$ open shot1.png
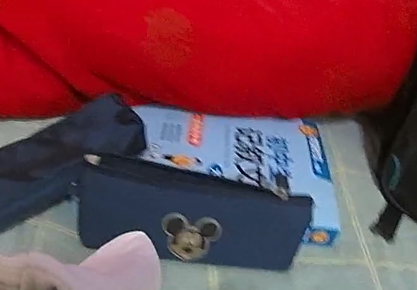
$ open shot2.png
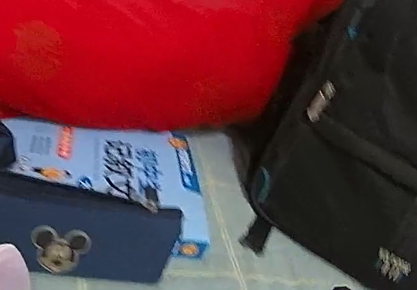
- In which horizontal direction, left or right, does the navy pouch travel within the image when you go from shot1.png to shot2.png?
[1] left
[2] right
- 1
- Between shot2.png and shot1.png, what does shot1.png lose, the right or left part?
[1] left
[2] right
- 2
